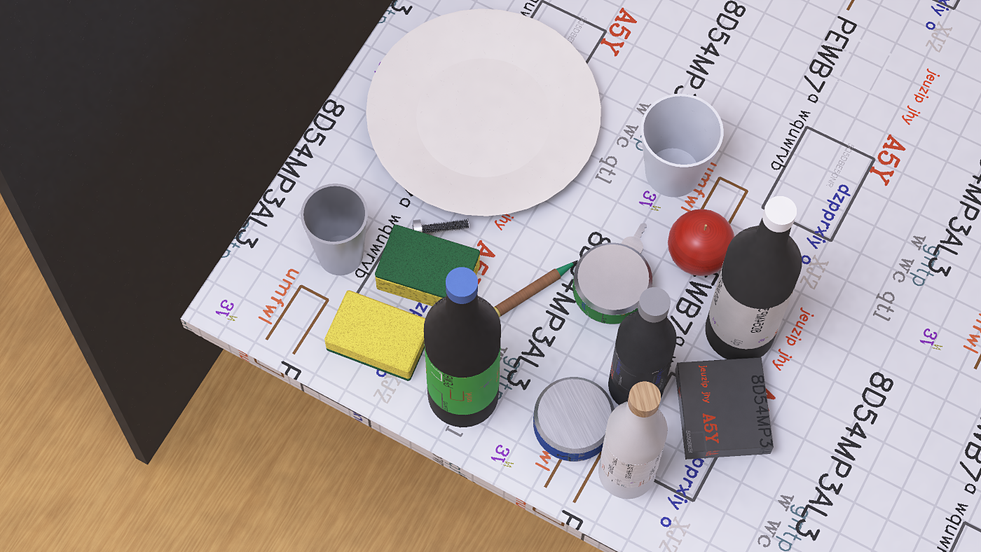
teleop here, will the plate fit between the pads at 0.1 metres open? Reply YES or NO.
NO.
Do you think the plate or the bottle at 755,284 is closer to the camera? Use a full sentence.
Between the plate and the bottle at 755,284, the lens is nearest to the bottle.
